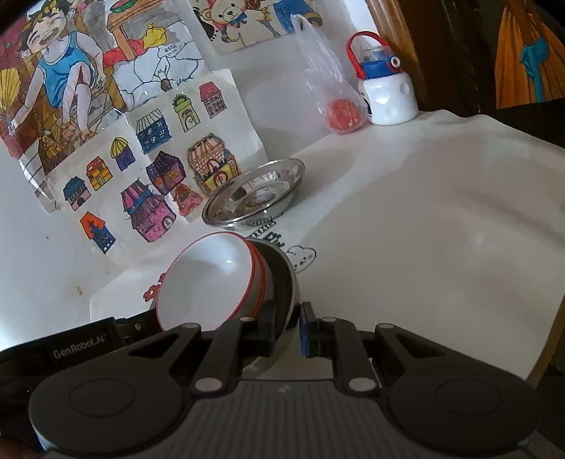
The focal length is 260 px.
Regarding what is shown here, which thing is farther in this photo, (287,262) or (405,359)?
(287,262)

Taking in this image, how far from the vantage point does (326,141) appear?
49.7 cm

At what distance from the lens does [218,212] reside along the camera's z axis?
0.392 metres

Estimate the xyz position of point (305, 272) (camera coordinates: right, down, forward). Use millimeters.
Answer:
(19, 27, 263)

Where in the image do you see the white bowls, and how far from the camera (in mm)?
(208, 282), 188 mm

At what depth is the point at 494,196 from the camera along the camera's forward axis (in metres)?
0.222

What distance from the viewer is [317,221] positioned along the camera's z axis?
318 millimetres

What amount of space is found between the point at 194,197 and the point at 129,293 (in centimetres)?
20.5

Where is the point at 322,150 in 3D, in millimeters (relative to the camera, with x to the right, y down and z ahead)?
(70, -180, 473)

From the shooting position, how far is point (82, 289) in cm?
39.9

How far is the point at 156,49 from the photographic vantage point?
1.006ft

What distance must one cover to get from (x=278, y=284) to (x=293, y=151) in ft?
1.354

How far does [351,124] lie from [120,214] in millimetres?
467

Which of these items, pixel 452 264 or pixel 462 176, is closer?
pixel 452 264

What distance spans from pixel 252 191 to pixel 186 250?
0.820ft

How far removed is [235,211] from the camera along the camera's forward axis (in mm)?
398

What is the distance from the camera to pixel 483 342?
13.8cm
